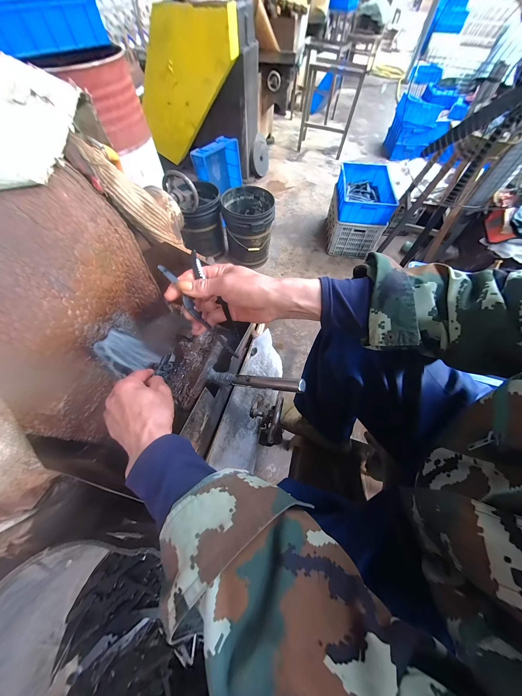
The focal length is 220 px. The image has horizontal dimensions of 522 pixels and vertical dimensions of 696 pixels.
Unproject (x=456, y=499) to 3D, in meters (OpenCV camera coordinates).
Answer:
(0.167, 0.129, 0.188)

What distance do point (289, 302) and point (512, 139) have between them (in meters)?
1.615

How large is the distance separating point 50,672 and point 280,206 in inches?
110.01

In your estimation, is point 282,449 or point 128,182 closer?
point 128,182

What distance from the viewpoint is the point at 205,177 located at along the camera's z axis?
1724 mm

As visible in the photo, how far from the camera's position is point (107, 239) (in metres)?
0.422

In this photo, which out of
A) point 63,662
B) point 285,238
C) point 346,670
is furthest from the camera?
point 285,238

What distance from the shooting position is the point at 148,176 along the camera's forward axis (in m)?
1.441

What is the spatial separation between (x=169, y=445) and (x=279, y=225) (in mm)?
2302

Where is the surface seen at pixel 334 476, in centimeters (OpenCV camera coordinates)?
(22.7, 39.5, 67.4)

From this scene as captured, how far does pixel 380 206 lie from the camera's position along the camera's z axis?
1.498 metres

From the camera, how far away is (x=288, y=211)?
2.233m

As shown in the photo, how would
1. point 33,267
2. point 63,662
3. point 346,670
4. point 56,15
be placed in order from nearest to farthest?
1. point 346,670
2. point 33,267
3. point 63,662
4. point 56,15

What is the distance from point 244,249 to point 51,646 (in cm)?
175.9

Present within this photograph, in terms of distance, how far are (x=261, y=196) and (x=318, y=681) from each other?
1985 millimetres

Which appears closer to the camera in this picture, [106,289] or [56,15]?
[106,289]

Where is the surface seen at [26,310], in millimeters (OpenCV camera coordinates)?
(-319, -51, 299)

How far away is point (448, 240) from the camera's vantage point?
1.524 meters

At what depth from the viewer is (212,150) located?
1.711 m

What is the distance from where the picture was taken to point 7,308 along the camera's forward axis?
0.927 ft

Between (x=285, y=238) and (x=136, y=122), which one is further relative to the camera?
(x=285, y=238)

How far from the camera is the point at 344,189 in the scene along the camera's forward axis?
1585 millimetres

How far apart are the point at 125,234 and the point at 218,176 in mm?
1948
